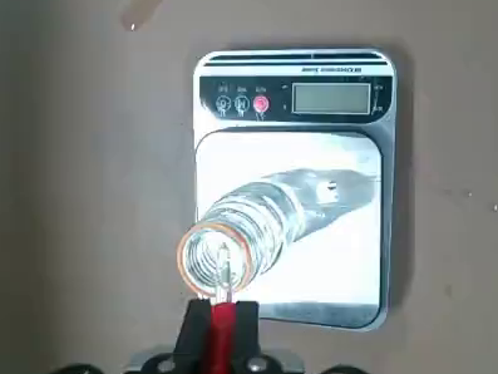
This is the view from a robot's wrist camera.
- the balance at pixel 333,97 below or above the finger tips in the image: Above
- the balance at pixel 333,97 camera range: 34.2 centimeters
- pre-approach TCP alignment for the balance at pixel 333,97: Right by 6.4 centimeters and up by 7.2 centimeters
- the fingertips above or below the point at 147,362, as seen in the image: Above
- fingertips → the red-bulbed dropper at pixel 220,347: 2.4 centimeters
